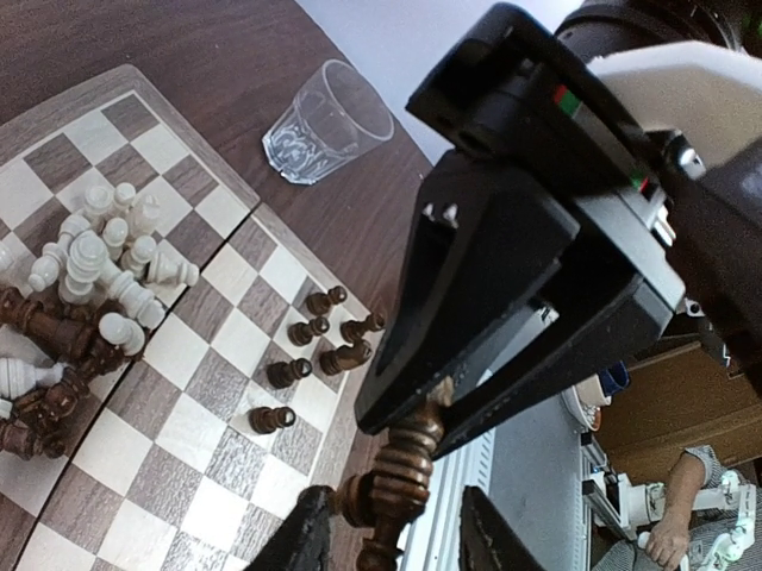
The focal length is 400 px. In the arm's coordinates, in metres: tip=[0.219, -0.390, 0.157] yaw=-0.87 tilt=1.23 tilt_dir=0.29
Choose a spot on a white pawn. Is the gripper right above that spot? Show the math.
White pawn: at (117, 330)
Spot straight below the gripper: (396, 505)
Offset right in the picture ≈ -0.067 m
Offset up in the picture ≈ 0.053 m
Picture right, in the arm's axes = (cos(yaw), sin(yaw)) = (cos(-0.87), sin(-0.87)) = (0.645, -0.764)
Picture up, in the arm's axes = (-sin(yaw), cos(yaw)) = (0.764, 0.645)
Move = offset right * picture right + offset up * picture up = -0.067 * (0.645, -0.764) + 0.053 * (0.764, 0.645) = (-0.003, 0.085) m
Goal = tip + move = (0.219, -0.390) + (-0.003, 0.085) = (0.216, -0.305) m
Length of the move = sqrt((-0.003)^2 + 0.085^2) = 0.085 m
Lined up (within 0.02 m)? 0.085 >= 0.02, so no
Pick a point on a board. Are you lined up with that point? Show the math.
Board: at (164, 482)
Spot straight below the gripper: (396, 505)
Offset right in the picture ≈ -0.022 m
Offset up in the picture ≈ 0.007 m
Picture right, in the arm's axes = (cos(yaw), sin(yaw)) = (cos(-0.87), sin(-0.87)) = (0.645, -0.764)
Picture up, in the arm's axes = (-sin(yaw), cos(yaw)) = (0.764, 0.645)
Move = offset right * picture right + offset up * picture up = -0.022 * (0.645, -0.764) + 0.007 * (0.764, 0.645) = (-0.009, 0.021) m
Goal = tip + move = (0.219, -0.390) + (-0.009, 0.021) = (0.210, -0.369) m
Length of the move = sqrt((-0.009)^2 + 0.021^2) = 0.023 m
Lined up (within 0.02 m)? 0.023 >= 0.02, so no
